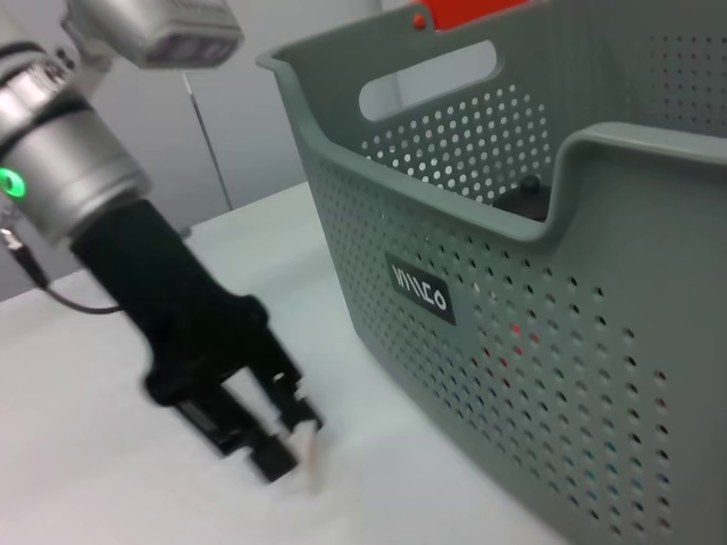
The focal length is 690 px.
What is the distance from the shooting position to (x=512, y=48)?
18.63 inches

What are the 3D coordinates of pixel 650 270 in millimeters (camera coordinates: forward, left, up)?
(179, -72, 1)

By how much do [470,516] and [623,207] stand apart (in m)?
0.194

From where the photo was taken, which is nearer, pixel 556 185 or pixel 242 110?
pixel 556 185

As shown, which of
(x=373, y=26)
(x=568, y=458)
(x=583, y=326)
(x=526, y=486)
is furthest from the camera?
(x=373, y=26)

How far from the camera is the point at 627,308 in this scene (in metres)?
0.194

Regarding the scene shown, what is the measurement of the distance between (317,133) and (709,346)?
22.3cm

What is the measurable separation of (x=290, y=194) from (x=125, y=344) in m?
0.277

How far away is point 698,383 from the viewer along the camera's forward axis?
0.183 m

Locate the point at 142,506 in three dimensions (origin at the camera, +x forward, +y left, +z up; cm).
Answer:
(37.6, 12.3, -12.5)

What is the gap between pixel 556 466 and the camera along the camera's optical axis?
0.266 metres

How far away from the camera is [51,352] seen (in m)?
0.556

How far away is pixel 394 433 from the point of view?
0.381 m

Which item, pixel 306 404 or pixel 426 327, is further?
pixel 306 404

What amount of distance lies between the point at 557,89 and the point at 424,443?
276mm

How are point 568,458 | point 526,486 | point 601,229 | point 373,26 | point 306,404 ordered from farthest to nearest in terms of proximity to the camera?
1. point 373,26
2. point 306,404
3. point 526,486
4. point 568,458
5. point 601,229

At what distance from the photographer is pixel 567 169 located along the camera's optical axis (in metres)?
0.181

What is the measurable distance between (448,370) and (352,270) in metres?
0.101

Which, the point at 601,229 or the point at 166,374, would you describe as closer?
the point at 601,229

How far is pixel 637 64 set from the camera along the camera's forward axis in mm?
462

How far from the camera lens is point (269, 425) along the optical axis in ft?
1.358

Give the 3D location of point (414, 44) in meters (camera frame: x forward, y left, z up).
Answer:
(0.446, -0.028, 0.149)

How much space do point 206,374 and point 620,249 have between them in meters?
0.210
